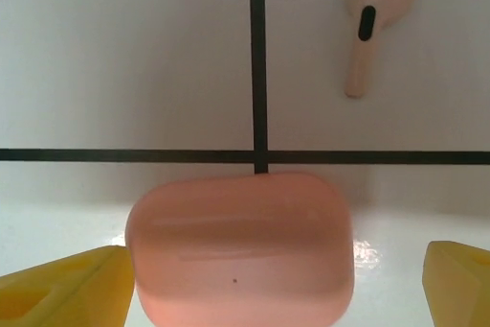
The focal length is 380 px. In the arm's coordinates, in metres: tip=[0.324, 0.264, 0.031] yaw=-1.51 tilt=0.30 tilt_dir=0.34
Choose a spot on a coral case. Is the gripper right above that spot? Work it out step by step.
Coral case: pixel (240, 253)
Spot straight below the gripper: (277, 263)
Offset right in the image ≈ -0.009 m
Offset up in the image ≈ 0.003 m
Image right, in the arm's axes = (cos(yaw), sin(yaw)) = (cos(-1.51), sin(-1.51)) = (0.061, -0.998)
Image up, in the arm's axes = (-sin(yaw), cos(yaw)) = (0.998, 0.061)
Move = offset right × image right + offset up × image up = -0.009 × (0.061, -0.998) + 0.003 × (0.998, 0.061) = (0.002, 0.009) m
Goal = tip + move = (0.324, 0.264) + (0.002, 0.009) = (0.326, 0.273) m
Length of the move = √(0.002² + 0.009²) = 0.009 m
Lined up (within 0.02 m)? 0.009 < 0.02, so yes
